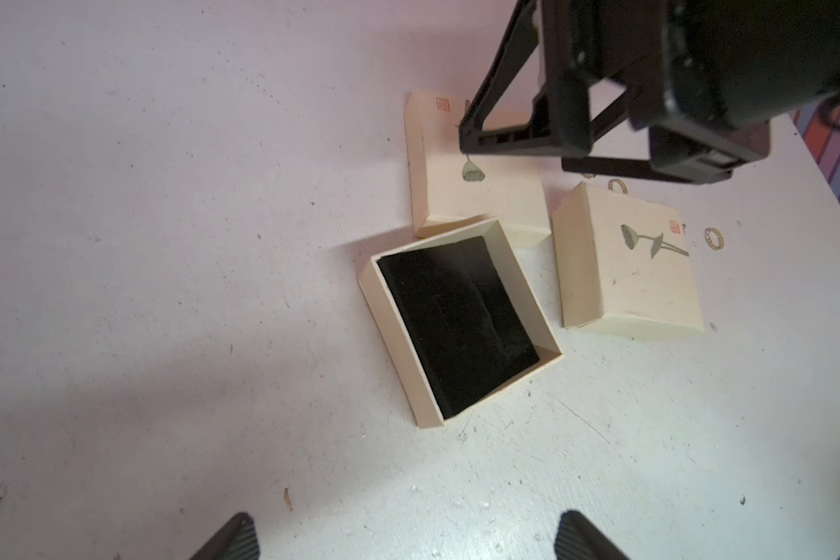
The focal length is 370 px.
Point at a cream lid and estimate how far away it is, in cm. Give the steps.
Pixel: (627, 260)
Opposite edges: (556, 269), (688, 253)
Apparent size = √((688 − 556)² + (269 − 253)²) = 133 px
Physical size ≈ 9.1 cm
Distance from the camera = focal length × physical size / apparent size = 370 × 9.1 / 133 = 25.3 cm
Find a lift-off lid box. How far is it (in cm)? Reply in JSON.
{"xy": [460, 322], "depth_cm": 20.0}
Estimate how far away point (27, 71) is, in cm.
18.2
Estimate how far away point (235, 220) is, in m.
0.197
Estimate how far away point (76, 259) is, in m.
0.168
